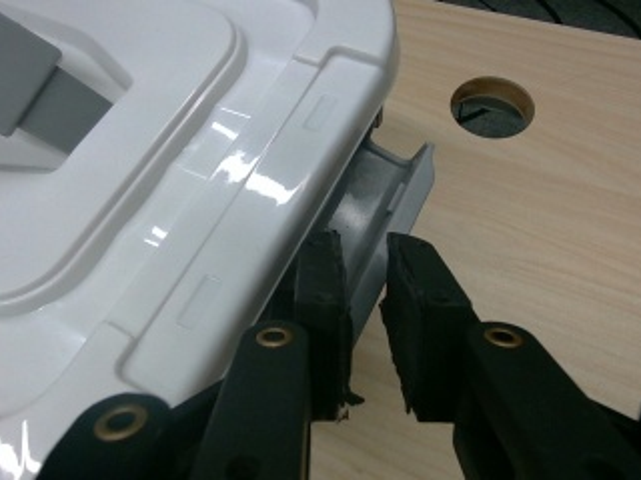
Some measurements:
- Give the depth of point [377, 371] relative to the camera.
- The camera sees point [377, 371] at a depth of 20.5 cm.
- Camera distance of point [601, 377]?
- In this image, the depth of point [601, 377] is roughly 19.2 cm.
- For this image, determine the depth of point [461, 237].
- From the look of it, point [461, 237] is 23.0 cm from the camera.
- Given 15 cm, is point [479, 143] nearer the camera than that? Write 1 for yes and 0 for no.
- 0
- what is distance between point [377, 371] and point [515, 247]
- The direct distance between point [377, 371] and point [515, 247] works out to 9.6 cm.
- Estimate how far point [585, 155] lies from point [461, 237] in the physical scene.
- The distance from point [461, 237] to point [585, 155] is 9.0 cm.
